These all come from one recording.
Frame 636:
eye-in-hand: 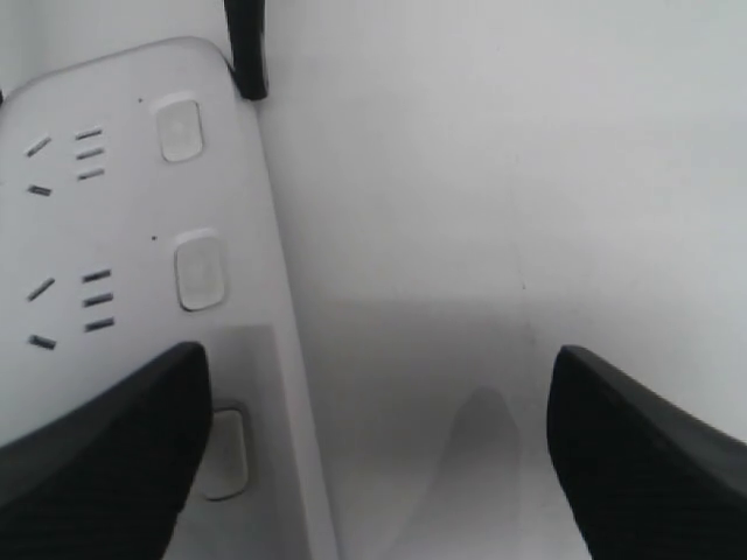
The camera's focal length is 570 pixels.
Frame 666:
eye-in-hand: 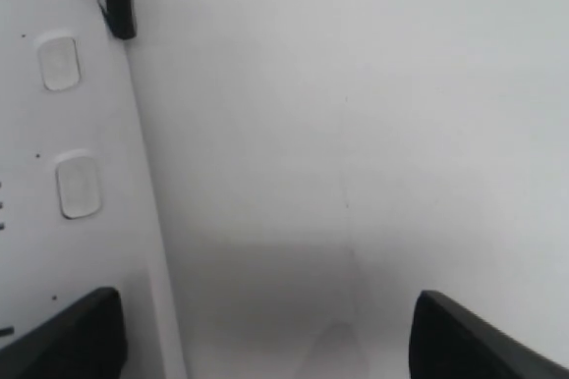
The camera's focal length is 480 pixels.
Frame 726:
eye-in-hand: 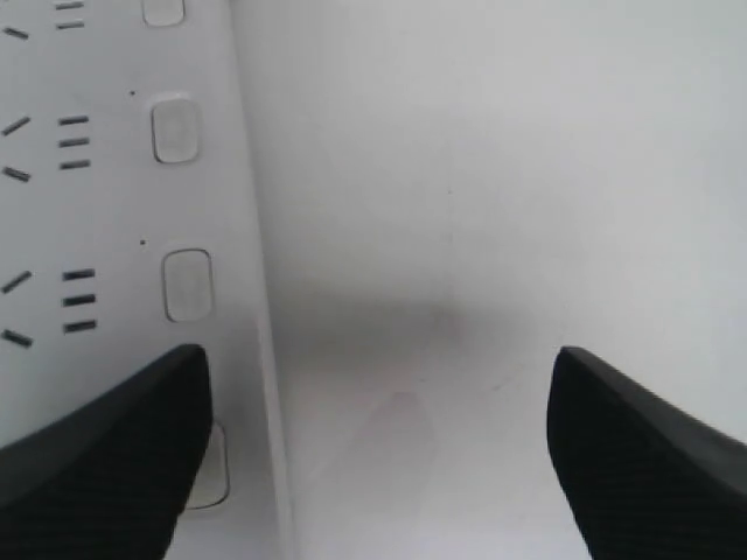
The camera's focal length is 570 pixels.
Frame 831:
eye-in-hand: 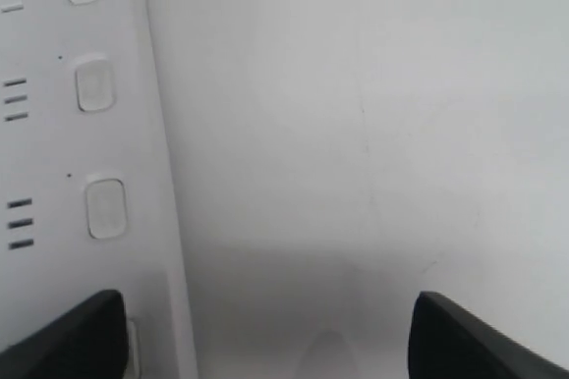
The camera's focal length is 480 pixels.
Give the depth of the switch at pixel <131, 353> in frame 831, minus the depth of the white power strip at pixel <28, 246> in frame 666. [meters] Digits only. -0.024
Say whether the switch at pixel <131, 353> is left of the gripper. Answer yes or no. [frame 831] yes
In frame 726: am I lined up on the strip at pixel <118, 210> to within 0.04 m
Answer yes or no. no
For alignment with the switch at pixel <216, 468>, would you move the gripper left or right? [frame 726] left
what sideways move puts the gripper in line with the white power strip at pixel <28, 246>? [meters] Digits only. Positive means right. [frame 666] -0.064
